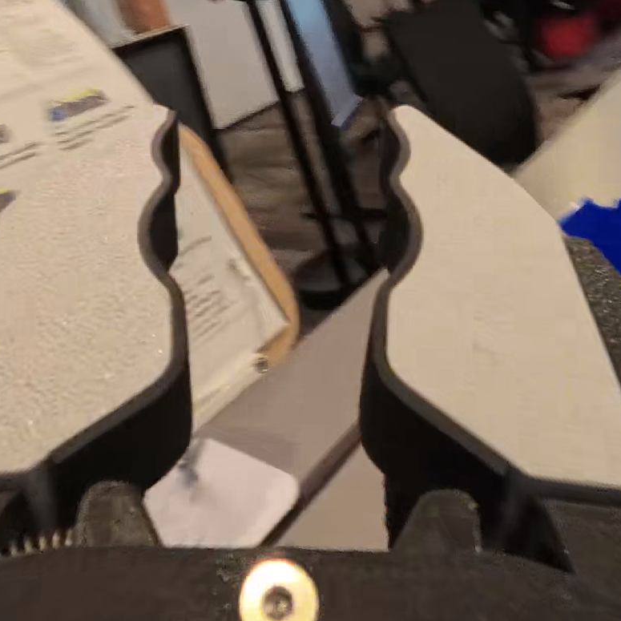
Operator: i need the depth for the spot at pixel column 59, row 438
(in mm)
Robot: 69 mm
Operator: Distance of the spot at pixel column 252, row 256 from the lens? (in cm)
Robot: 56.3 cm
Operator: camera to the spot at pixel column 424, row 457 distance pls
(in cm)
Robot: 7.6 cm
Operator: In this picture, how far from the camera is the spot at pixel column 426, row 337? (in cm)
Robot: 8.1 cm
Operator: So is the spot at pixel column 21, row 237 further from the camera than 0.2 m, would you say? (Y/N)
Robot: N
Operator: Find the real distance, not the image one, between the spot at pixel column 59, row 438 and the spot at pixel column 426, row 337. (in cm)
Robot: 4.2 cm
